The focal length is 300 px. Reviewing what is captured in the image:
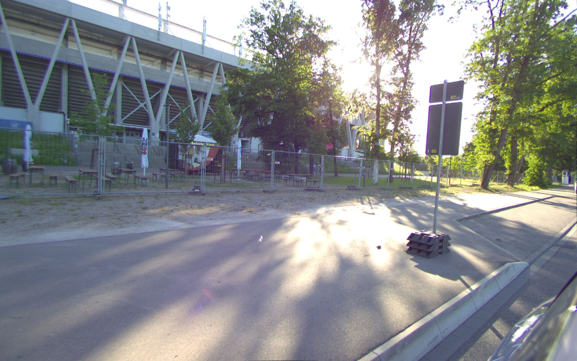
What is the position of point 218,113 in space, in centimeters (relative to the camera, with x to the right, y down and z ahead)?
(-400, -368, 1804)

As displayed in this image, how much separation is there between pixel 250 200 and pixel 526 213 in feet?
36.5

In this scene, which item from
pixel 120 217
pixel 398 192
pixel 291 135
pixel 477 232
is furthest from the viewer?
pixel 291 135

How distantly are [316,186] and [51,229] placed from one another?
614 inches

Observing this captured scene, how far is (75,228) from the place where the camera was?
5.69 metres

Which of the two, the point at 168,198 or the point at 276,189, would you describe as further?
the point at 276,189

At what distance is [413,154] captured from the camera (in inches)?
1770

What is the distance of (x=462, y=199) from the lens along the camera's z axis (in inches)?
617

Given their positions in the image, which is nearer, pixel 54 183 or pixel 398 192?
pixel 54 183

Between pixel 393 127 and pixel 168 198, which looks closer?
pixel 168 198

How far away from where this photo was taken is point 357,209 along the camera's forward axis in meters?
10.2

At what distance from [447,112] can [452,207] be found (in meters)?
7.99

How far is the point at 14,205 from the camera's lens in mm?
7680

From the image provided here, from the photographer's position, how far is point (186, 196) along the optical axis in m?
10.8

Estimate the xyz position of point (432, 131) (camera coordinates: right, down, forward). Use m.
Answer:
(2.72, -0.82, 5.50)

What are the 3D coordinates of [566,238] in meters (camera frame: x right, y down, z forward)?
(7.58, 1.57, 8.03)

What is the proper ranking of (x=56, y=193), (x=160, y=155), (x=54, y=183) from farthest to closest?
1. (x=160, y=155)
2. (x=54, y=183)
3. (x=56, y=193)

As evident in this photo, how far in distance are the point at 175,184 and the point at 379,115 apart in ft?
61.8

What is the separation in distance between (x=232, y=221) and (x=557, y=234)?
8.75 m

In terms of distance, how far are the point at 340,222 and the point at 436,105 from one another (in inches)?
141

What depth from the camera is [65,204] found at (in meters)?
8.22

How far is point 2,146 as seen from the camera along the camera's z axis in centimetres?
3252

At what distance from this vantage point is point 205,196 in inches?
448
